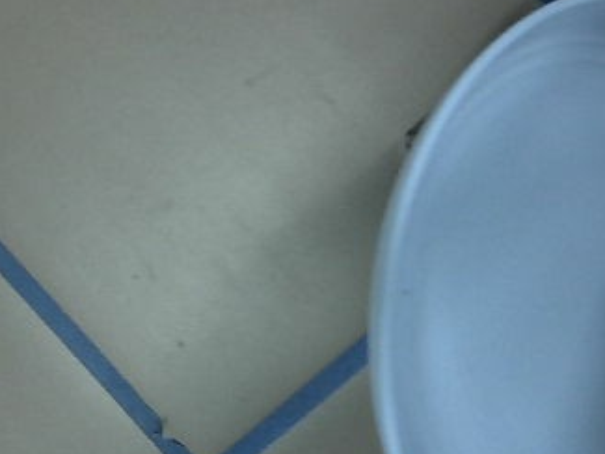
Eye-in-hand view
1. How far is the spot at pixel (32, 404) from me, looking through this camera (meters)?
0.365 m
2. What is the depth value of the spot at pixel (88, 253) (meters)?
0.353 m
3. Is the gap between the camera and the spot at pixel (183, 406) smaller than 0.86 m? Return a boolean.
true
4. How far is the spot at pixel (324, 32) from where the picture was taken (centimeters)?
33.1 cm
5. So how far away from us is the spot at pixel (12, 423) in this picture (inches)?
14.4 in
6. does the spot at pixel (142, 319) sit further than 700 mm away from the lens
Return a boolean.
false
